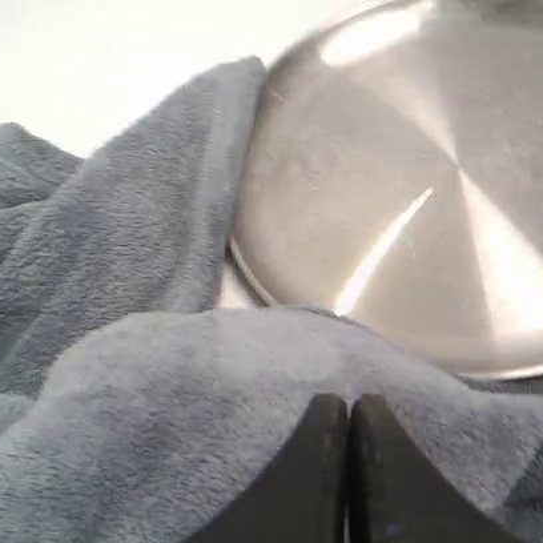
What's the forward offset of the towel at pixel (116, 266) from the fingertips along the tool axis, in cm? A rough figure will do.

The fingertips would draw level with the towel at pixel (116, 266) after a forward move of 21 cm.

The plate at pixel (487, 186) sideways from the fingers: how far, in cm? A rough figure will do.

For the fingers to line up with the plate at pixel (487, 186), the hand should shift 8 cm to the right.

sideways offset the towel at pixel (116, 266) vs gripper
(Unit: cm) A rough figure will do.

To line the gripper up with the towel at pixel (116, 266), it needs to move 11 cm to the left.

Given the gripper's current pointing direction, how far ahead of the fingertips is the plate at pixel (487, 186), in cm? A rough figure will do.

Along where the gripper points, the separation between its tips and the plate at pixel (487, 186) is 25 cm.

